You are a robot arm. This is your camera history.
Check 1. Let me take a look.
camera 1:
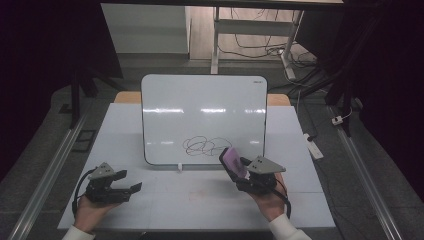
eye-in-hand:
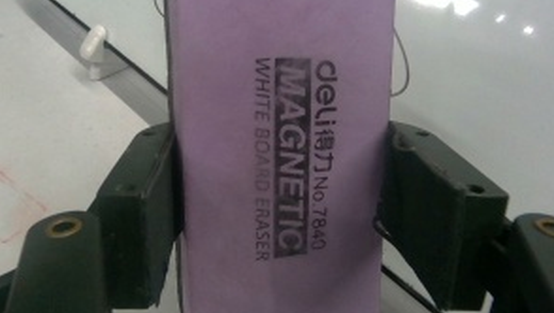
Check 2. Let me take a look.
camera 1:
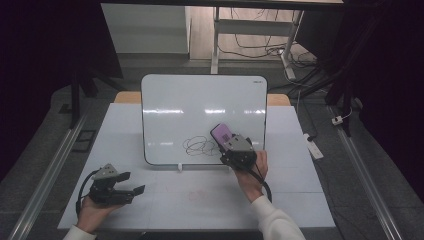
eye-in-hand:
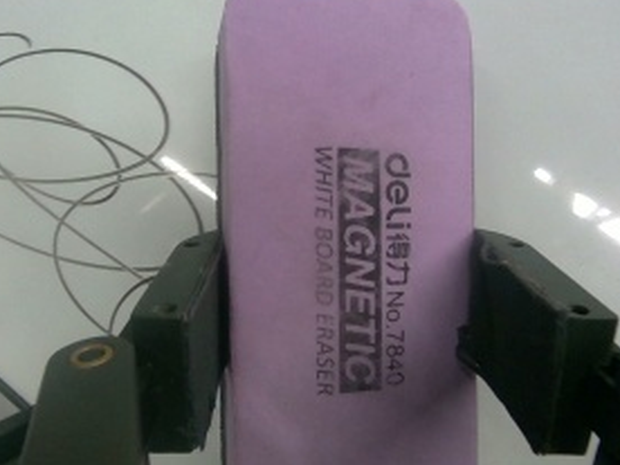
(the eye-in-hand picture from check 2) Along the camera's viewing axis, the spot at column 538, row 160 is 12.1 cm out.
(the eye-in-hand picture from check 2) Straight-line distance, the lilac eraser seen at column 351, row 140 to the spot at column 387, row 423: 5.3 cm.
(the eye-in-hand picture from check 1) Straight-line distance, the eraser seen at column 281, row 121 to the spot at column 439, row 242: 3.7 cm.
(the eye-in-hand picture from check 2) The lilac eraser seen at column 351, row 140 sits 8.6 cm from the camera.
